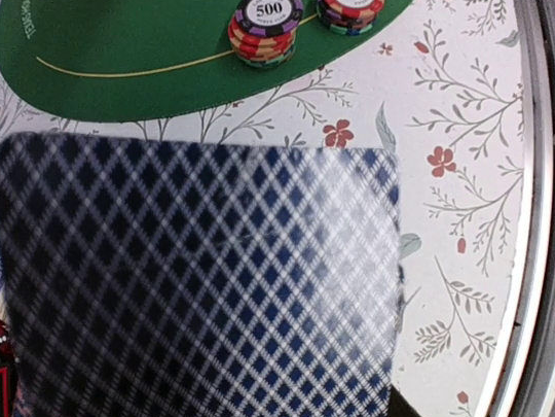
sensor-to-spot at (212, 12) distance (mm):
220
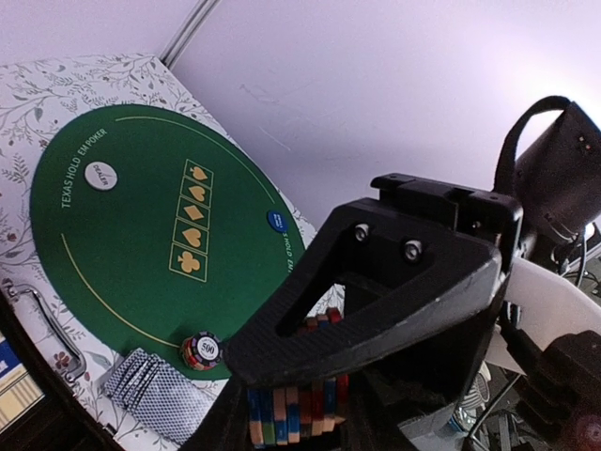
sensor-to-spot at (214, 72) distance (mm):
688
